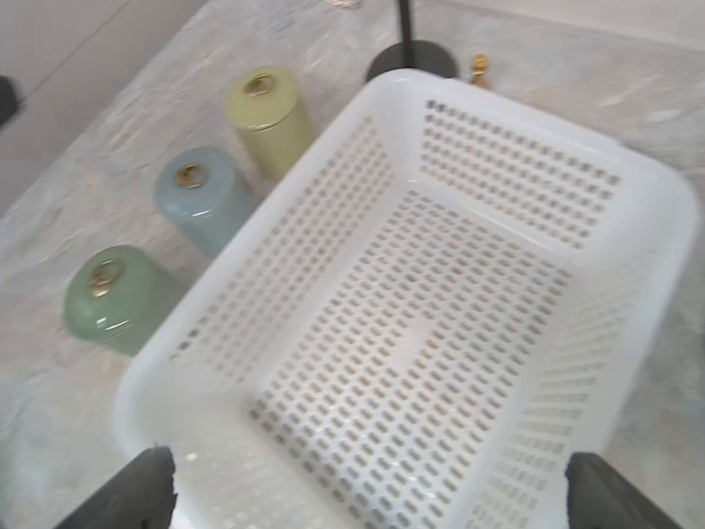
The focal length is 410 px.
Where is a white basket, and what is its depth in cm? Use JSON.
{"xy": [375, 381], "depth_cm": 35.3}
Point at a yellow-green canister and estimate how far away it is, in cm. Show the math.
Position in the image: (265, 107)
Edges: (240, 139), (302, 103)
Size in pixels = √((302 - 240)² + (139 - 103)²) = 72 px
True size ≈ 7.2 cm
Depth = focal length · true size / size in pixels = 410 · 7.2 / 72 = 41.0 cm
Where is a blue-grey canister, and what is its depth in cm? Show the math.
Position in the image: (204, 198)
Edges: (177, 226), (234, 164)
Size in pixels = √((234 - 177)² + (226 - 164)²) = 84 px
True size ≈ 7.3 cm
Depth = focal length · true size / size in pixels = 410 · 7.3 / 84 = 35.6 cm
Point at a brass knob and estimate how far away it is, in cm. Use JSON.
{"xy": [480, 58], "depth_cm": 44.2}
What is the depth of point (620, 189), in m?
0.305
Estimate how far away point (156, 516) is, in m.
0.084
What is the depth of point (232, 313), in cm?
32.2
